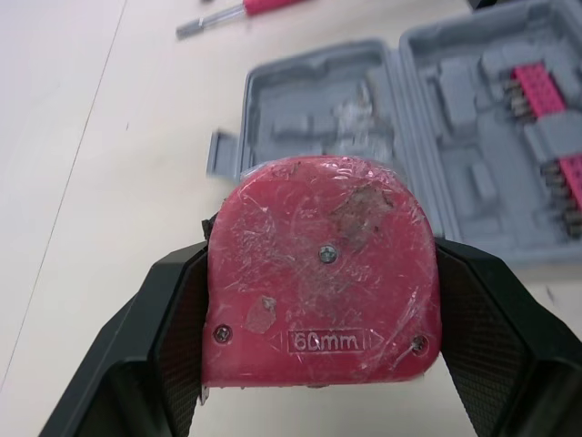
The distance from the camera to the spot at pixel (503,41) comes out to 26.6 cm.
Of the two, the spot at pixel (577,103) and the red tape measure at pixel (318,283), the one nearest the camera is the red tape measure at pixel (318,283).
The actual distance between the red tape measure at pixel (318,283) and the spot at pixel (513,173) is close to 18.5 cm.
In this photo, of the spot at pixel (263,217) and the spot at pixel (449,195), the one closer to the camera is the spot at pixel (263,217).
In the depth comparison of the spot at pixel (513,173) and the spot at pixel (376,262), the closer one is the spot at pixel (376,262).
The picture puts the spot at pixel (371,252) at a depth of 8.2 cm.
